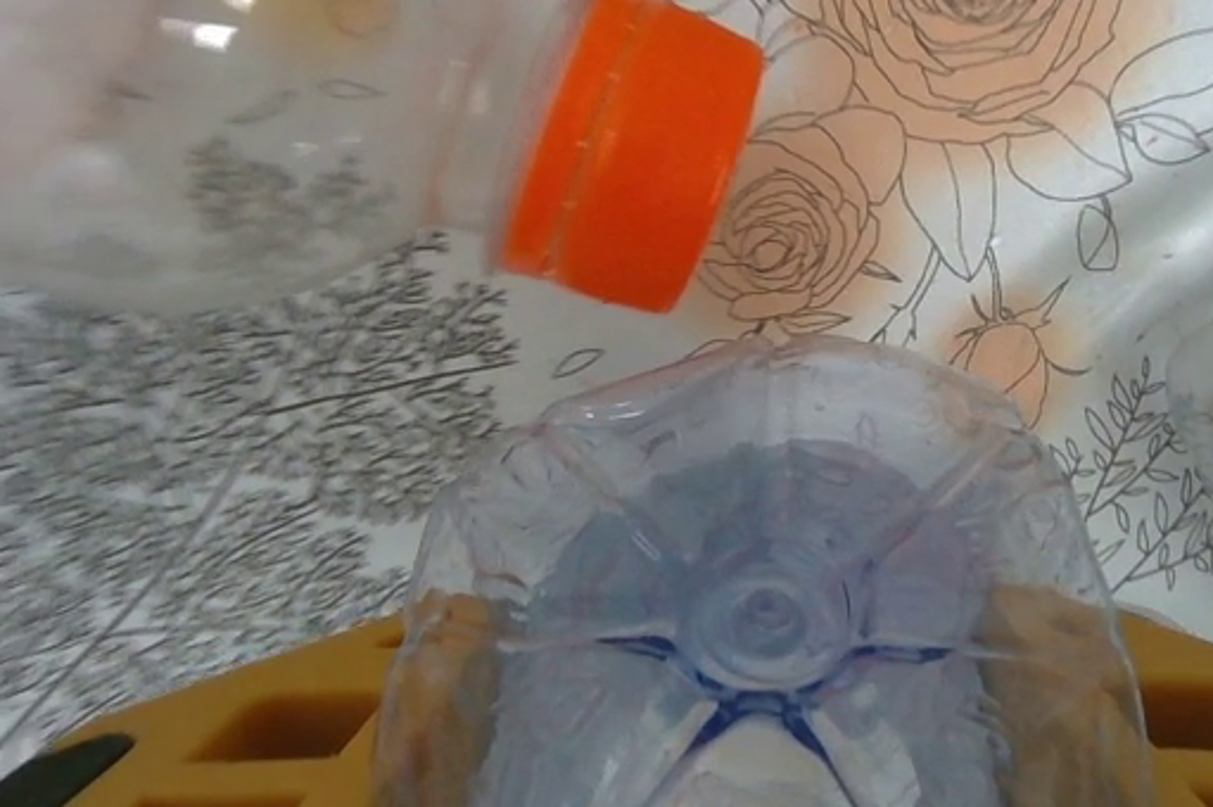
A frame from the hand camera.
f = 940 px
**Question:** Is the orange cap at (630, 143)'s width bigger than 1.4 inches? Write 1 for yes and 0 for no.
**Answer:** 0

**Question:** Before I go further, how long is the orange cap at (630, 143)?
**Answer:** 1.1 inches.

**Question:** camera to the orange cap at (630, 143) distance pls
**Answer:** 3.3 inches.

